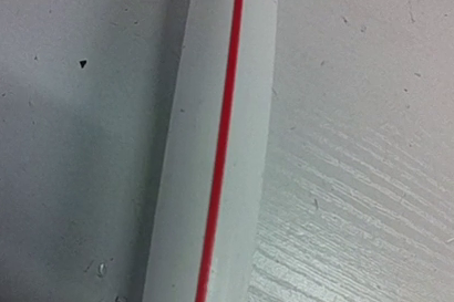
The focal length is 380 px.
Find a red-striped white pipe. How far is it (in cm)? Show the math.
Location: (215, 153)
Edge pixels: (161, 174), (260, 189)
Span in the image = sqrt((260 - 161)^2 + (189 - 174)^2) = 100 px
True span: about 2.7 cm
Distance = focal length * true span / span in the image = 380 * 2.7 / 100 = 10.3 cm
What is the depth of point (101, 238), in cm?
10.3
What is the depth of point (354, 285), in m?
0.102
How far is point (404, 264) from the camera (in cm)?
10.3
